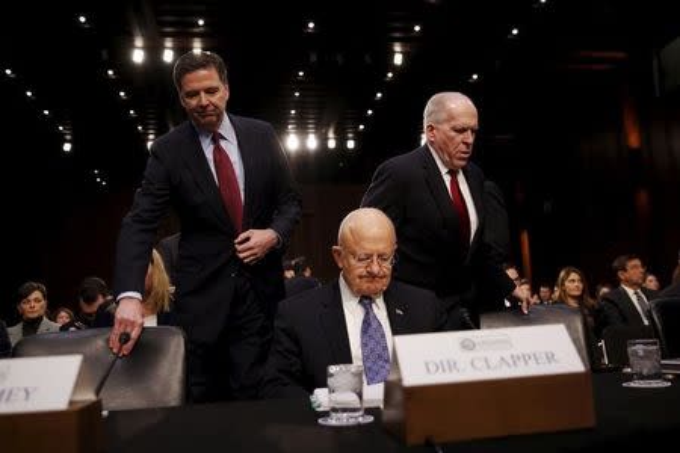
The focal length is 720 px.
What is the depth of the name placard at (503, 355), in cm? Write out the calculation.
Edges: (397, 361), (577, 348)
Physical size ~ 27.8 cm
Size in pixels = sqrt((577 - 397)**2 + (361 - 348)**2) = 180 px
Depth = focal length * physical size / size in pixels = 720 * 27.8 / 180 = 111.2 cm
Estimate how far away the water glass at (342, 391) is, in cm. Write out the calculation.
Edges: (346, 364), (345, 426)
Physical size ~ 11.2 cm
Size in pixels = sqrt((346 - 345)**2 + (426 - 364)**2) = 62 px
Depth = focal length * physical size / size in pixels = 720 * 11.2 / 62 = 130.1 cm
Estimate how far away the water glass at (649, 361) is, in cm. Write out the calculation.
Edges: (646, 339), (646, 388)
Physical size ~ 10.6 cm
Size in pixels = 388 - 339 = 49 px
Depth = focal length * physical size / size in pixels = 720 * 10.6 / 49 = 155.8 cm
